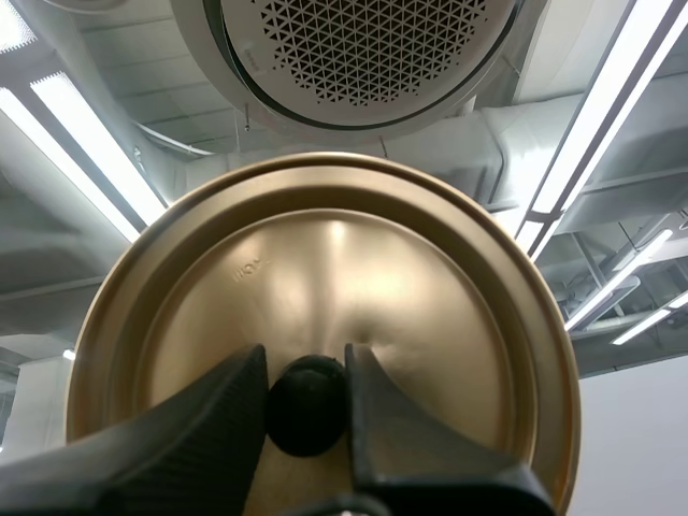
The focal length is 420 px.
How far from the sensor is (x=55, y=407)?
3.573m

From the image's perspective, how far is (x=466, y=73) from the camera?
4.118 ft

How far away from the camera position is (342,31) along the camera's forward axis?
1.089 meters

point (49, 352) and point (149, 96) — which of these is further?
point (49, 352)

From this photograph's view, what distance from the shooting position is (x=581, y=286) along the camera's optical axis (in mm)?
4064

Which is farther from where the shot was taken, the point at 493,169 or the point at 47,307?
the point at 47,307

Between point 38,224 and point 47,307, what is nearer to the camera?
point 38,224

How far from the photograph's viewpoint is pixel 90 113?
1267 millimetres

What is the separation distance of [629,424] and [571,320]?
414.2 centimetres

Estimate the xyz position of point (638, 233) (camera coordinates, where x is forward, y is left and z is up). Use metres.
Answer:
(3.322, -2.297, 0.185)

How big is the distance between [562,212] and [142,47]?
220.8 centimetres

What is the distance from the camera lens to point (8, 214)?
5.954ft

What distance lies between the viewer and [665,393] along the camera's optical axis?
45.3 centimetres

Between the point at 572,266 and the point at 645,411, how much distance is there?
3861 millimetres

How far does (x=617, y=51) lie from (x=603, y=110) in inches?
9.38

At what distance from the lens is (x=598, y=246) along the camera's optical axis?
12.360 feet

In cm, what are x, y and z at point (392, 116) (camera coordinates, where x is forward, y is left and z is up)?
(134.0, -13.2, 45.0)

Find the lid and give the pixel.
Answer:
(334, 258)
